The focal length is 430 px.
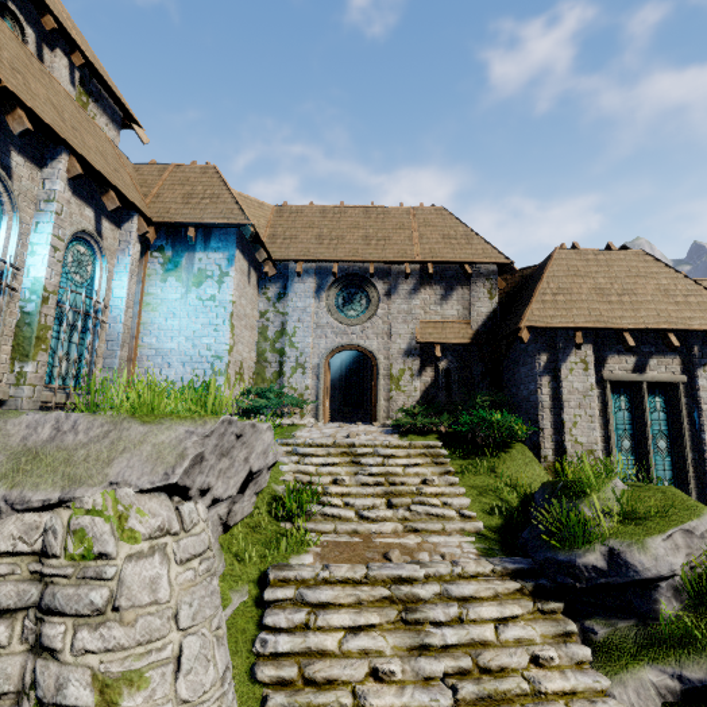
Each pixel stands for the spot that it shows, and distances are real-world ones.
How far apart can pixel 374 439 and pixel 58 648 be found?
941 centimetres

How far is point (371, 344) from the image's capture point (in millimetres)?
15695

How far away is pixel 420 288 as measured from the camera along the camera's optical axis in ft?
52.7

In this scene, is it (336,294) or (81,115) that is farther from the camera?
(336,294)

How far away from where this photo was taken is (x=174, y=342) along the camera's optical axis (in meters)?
12.9

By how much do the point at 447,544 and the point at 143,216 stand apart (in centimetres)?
1179

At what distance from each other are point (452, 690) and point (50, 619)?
5036 mm

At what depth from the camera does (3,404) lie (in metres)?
8.50

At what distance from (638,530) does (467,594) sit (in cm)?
300

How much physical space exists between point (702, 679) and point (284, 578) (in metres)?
5.91

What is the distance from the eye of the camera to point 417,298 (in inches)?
622

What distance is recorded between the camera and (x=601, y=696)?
19.9ft

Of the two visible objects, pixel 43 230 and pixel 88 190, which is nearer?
pixel 43 230

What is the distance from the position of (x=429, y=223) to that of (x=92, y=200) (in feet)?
38.4

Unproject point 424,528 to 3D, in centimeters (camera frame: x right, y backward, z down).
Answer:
(149, -917, 364)

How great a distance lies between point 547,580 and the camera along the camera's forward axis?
25.1 feet

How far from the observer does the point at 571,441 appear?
12014 mm

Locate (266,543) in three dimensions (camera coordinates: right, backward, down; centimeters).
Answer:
(-163, -828, 355)

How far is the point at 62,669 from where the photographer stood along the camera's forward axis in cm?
348

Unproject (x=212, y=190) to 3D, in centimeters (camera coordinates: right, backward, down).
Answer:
(-468, -1421, -543)

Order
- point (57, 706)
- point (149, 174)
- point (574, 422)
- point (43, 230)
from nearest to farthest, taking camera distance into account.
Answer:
point (57, 706)
point (43, 230)
point (574, 422)
point (149, 174)

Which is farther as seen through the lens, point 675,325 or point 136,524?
point 675,325

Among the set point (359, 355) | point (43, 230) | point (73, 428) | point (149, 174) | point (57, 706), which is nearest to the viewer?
point (57, 706)
